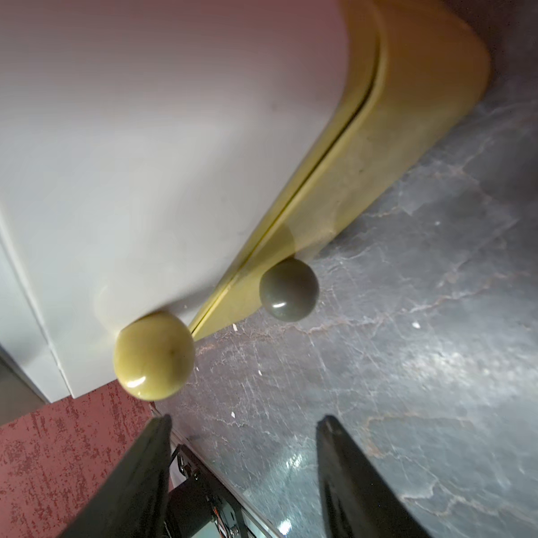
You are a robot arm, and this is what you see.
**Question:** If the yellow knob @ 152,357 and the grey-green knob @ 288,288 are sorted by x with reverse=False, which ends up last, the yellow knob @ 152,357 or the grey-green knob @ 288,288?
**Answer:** The grey-green knob.

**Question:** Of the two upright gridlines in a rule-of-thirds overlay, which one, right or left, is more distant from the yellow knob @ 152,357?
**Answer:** Right.

